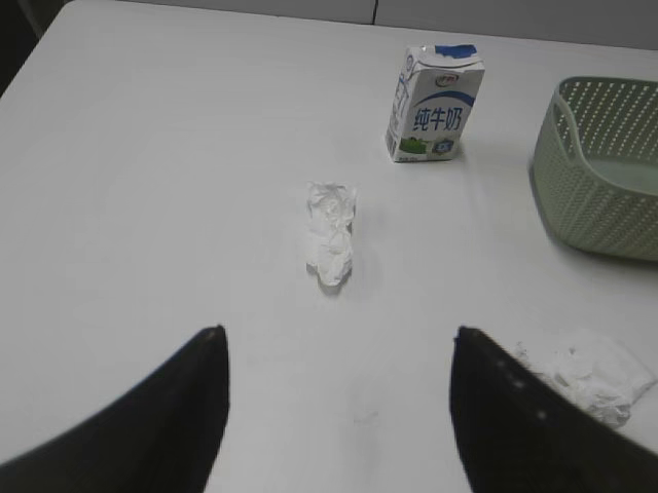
Question: Were the photo reflected across its vertical midline, where would the larger tissue at x=586, y=372 end up, right or left?
Answer: left

Question: In the camera image, is it false that the larger tissue at x=586, y=372 isn't on the smaller wad at x=331, y=232's left?
Answer: no

